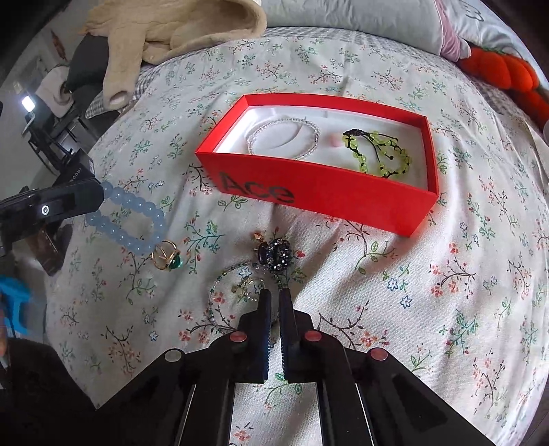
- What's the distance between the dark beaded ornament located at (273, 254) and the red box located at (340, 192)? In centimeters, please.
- 6 centimeters
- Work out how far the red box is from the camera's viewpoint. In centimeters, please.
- 13 centimeters
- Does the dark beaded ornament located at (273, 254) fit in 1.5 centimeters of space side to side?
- No
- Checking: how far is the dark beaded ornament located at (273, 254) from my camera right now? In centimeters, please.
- 15 centimeters
